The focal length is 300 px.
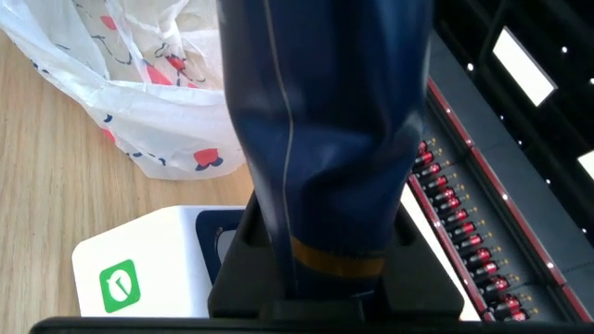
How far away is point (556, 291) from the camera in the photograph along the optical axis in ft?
6.391

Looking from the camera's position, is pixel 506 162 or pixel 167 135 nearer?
pixel 167 135

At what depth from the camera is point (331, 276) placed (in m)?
0.064

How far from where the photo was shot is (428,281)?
0.228 ft

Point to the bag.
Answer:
(139, 83)

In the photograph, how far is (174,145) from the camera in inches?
7.28

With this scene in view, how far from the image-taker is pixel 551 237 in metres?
2.071

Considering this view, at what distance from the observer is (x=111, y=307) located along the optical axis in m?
0.118

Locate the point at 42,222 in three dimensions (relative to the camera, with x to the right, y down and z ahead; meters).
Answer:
(-0.114, 0.024, 0.135)

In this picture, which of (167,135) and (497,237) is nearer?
(167,135)

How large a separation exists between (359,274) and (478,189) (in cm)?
250.8

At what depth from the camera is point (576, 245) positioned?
206.1 centimetres

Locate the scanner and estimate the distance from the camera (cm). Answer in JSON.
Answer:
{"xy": [159, 269], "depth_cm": 11.7}

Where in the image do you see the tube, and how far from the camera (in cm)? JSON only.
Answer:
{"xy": [324, 139], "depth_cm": 4.9}

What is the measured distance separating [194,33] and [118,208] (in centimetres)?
25.4

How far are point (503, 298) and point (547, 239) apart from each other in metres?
0.512

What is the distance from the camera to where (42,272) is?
0.127m

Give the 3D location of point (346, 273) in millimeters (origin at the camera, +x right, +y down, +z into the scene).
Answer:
(11, 22, 64)

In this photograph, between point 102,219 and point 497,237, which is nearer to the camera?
point 102,219

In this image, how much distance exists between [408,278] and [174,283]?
86mm
